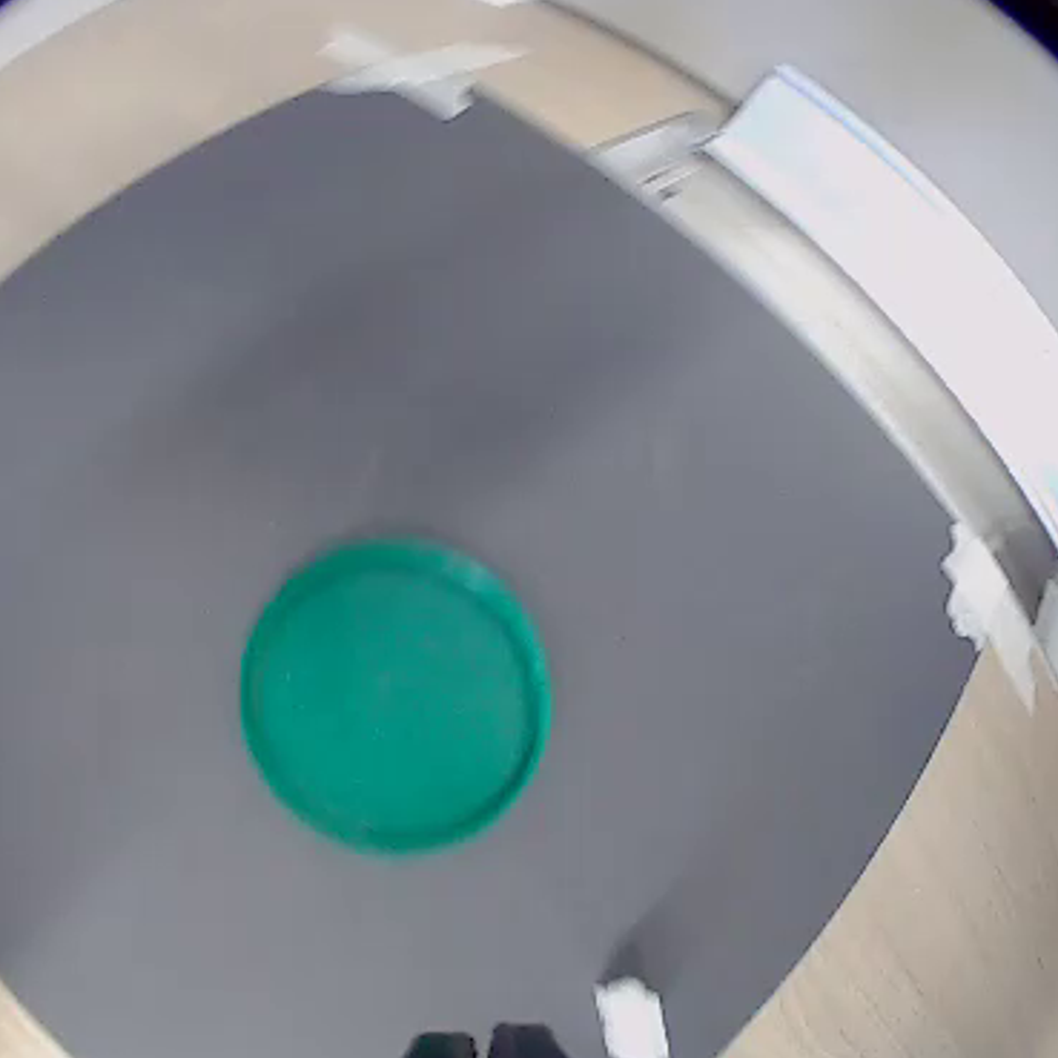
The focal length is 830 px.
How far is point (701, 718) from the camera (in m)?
0.24
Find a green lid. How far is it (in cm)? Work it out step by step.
Position in the image: (394, 660)
Edges: (395, 540), (395, 852)
Apparent span = 852 − 540 = 312 px
Real span ≈ 8.6 cm
Distance = focal length × real span / apparent span = 830 × 8.6 / 312 = 22.9 cm
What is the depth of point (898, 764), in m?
0.26
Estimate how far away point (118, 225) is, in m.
0.23
